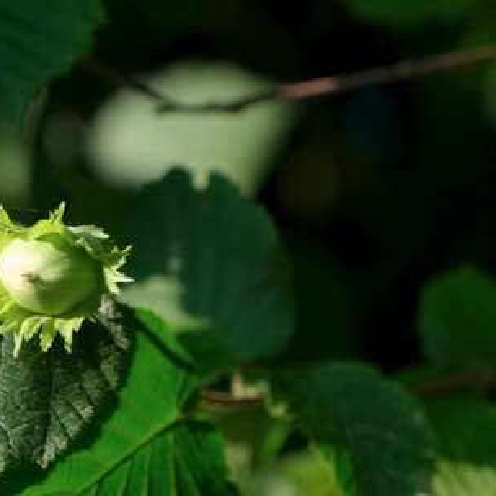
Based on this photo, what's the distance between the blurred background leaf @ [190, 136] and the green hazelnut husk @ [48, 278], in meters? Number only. 0.250
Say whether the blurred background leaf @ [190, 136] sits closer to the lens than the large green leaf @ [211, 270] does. No.
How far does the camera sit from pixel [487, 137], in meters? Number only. 0.610
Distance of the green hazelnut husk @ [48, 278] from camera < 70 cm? Yes.
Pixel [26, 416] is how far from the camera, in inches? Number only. 13.8
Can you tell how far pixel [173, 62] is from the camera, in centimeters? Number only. 59.6
